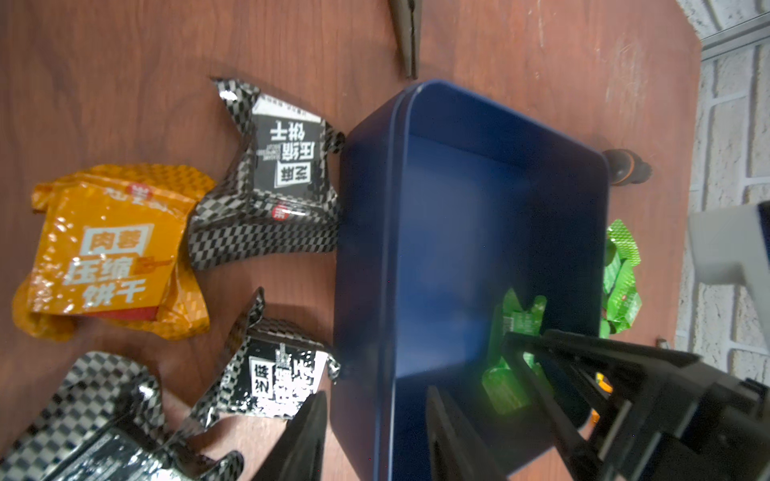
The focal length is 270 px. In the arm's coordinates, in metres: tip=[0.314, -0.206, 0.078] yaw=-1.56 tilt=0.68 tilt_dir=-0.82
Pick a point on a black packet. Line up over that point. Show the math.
Black packet: pixel (271, 211)
Where the gripper would land: (330, 348)
Error right in the picture: about -0.028 m
Error up in the picture: about 0.064 m
Picture right, in the arm's axes = (cos(yaw), sin(yaw)) = (cos(-1.56), sin(-1.56)) = (0.011, -1.000)
Picture up, in the arm's axes = (-sin(yaw), cos(yaw)) = (1.000, 0.011)
Move = error right * picture right + error up * picture up = -0.028 * (0.011, -1.000) + 0.064 * (1.000, 0.011) = (0.064, 0.029) m
Target = tip + move = (0.314, -0.206) + (0.064, 0.029) = (0.378, -0.177) m
Distance to move = sqrt(0.064^2 + 0.029^2) = 0.070 m
Lined up already (within 0.02 m)? 0.070 >= 0.02, so no
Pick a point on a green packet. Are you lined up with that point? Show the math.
Green packet: pixel (511, 319)
Where the gripper would land: (330, 348)
Error right in the picture: about 0.148 m
Error up in the picture: about -0.008 m (measured parallel to the ground, though from here the point appears above the landing spot)
Picture right, in the arm's axes = (cos(yaw), sin(yaw)) = (cos(-1.56), sin(-1.56)) = (0.011, -1.000)
Picture up, in the arm's axes = (-sin(yaw), cos(yaw)) = (1.000, 0.011)
Move = error right * picture right + error up * picture up = 0.148 * (0.011, -1.000) + (-0.008) * (1.000, 0.011) = (-0.006, -0.148) m
Target = tip + move = (0.314, -0.206) + (-0.006, -0.148) = (0.308, -0.354) m
Distance to move = sqrt((-0.006)^2 + (-0.148)^2) = 0.148 m
Lined up (within 0.02 m)? 0.148 >= 0.02, so no
